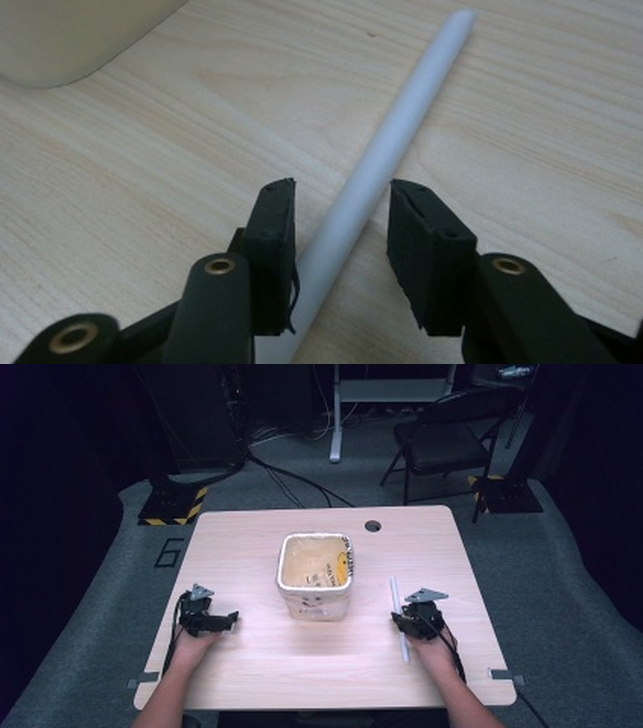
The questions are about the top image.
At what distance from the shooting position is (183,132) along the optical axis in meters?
0.133

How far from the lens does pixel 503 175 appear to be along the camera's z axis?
125mm

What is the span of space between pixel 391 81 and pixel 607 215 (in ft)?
0.285

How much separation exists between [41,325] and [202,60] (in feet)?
0.364

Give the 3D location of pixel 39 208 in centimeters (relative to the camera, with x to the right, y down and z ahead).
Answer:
(-9.6, 0.9, 11.7)

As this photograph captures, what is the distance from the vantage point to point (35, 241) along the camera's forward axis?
4.39 inches

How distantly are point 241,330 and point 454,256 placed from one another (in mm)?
41

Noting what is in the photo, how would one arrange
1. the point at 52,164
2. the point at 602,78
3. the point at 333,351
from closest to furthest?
the point at 333,351 < the point at 52,164 < the point at 602,78

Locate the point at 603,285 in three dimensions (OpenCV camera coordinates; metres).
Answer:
(0.083, 0.030, 0.107)

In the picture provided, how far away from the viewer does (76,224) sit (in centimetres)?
11.5

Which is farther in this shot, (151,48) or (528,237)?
(151,48)

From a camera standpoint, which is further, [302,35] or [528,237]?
[302,35]

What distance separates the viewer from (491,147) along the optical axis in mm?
130

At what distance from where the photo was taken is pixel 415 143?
13.1 centimetres

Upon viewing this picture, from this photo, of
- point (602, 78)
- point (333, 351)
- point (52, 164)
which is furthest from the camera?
point (602, 78)

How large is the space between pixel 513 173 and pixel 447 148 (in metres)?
0.023

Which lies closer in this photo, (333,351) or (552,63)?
(333,351)

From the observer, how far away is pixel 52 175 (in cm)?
12.3

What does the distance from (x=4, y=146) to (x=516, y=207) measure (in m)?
0.184

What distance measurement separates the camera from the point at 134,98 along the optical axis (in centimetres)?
14.1

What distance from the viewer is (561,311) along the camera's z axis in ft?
0.182

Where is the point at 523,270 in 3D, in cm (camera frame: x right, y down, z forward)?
(3.6, 1.6, 6.5)
